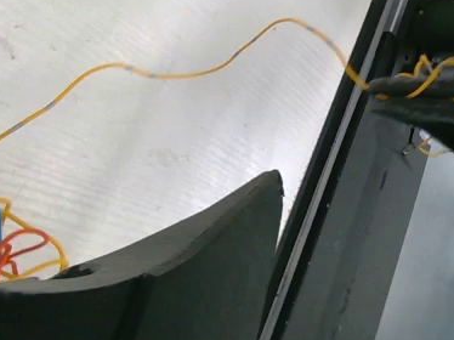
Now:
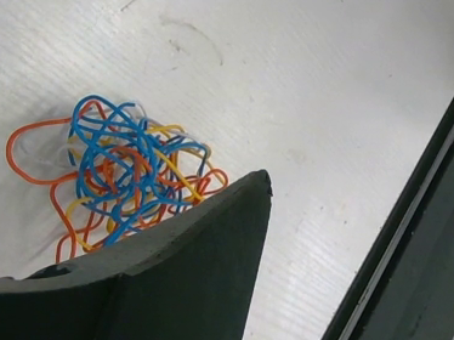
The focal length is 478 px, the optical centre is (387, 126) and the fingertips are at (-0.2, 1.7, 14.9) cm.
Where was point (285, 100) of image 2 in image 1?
[131, 88]
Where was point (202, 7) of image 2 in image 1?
out of view
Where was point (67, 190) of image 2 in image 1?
out of view
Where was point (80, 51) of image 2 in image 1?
out of view
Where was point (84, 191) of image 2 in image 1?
out of view
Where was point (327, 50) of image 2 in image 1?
[181, 10]
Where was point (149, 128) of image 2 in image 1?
out of view
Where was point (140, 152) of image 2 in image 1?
out of view
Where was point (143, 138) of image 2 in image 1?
out of view
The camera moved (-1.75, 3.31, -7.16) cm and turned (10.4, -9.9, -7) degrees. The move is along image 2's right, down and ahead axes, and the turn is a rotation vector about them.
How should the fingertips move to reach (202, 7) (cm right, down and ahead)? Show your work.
In image 1: out of view, so can't triangulate
Depth by eye: about 30.3 cm
Right of the camera: about -11.9 cm
Down from the camera: about -7.6 cm
Offset = (right, down, depth) - fingertips = (-11.9, -7.6, 30.3) - (-0.2, 1.7, 14.9) = (-11.7, -9.3, 15.4) cm
Between the fingers? no
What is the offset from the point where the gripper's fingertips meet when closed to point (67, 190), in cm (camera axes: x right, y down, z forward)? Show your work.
In image 1: out of view, so can't triangulate
Depth by eye: about 25.2 cm
Right of the camera: about -17.1 cm
Down from the camera: about 3.4 cm
Offset = (right, down, depth) - fingertips = (-17.1, 3.4, 25.2) - (-0.2, 1.7, 14.9) = (-16.9, 1.7, 10.3) cm
Between the fingers? no
